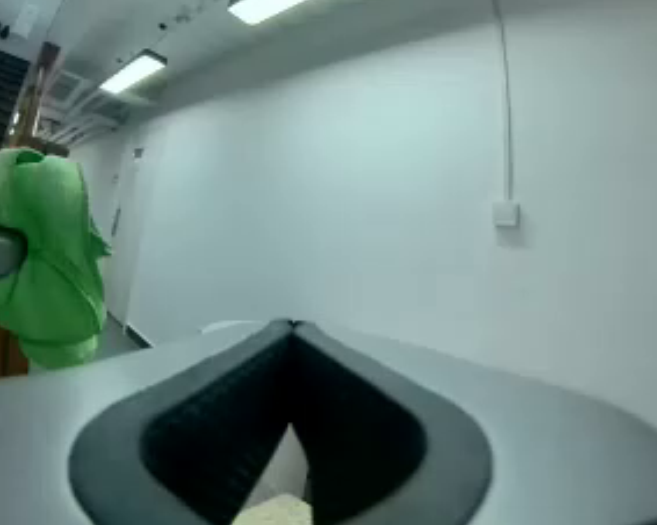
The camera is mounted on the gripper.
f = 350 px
For my depth test, please say which of point x=184, y=289 and the spot at x=33, y=254 is the farther object.

I'd go with point x=184, y=289.

For my depth test, please say which of point x=523, y=277 and point x=135, y=203 is the farther object.

Probably point x=135, y=203.

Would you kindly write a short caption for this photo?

Gripper view of a white-walled room

What's the distance from my viewpoint to point x=114, y=219 in m?

3.49 meters from the camera.

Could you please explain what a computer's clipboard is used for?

It temporarily holds copied or cut data so that it can be pasted elsewhere.

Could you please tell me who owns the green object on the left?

The photo can't show who owns it.

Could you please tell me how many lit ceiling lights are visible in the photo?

There are two lit ceiling lights visible.

